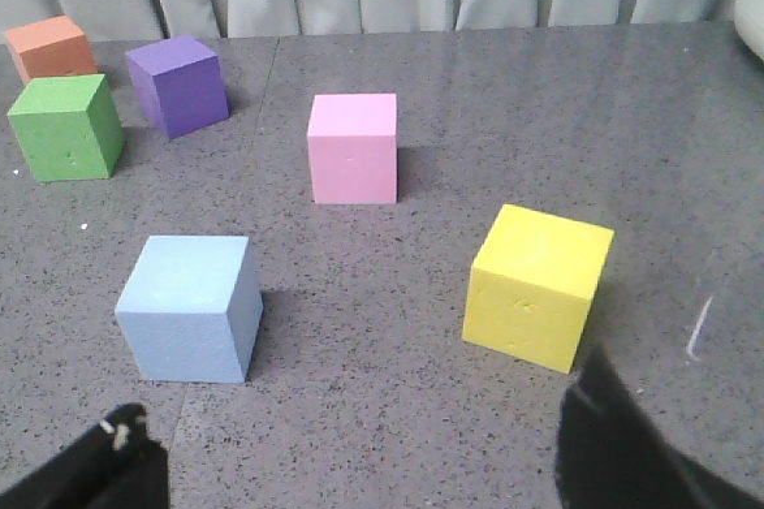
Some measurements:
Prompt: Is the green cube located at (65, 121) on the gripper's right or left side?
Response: left

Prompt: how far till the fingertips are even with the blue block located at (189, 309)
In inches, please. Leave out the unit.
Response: 7.9

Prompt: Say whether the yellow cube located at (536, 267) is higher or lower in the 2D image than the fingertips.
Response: higher

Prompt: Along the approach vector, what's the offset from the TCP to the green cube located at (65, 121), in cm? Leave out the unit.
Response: 39.3

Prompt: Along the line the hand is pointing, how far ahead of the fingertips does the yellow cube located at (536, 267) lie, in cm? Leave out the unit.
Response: 21.5

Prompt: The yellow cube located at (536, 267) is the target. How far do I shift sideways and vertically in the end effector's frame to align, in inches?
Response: 3.8 right, 1.8 down

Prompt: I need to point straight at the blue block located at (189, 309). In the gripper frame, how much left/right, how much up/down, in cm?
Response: 8.3 left, 6.3 down

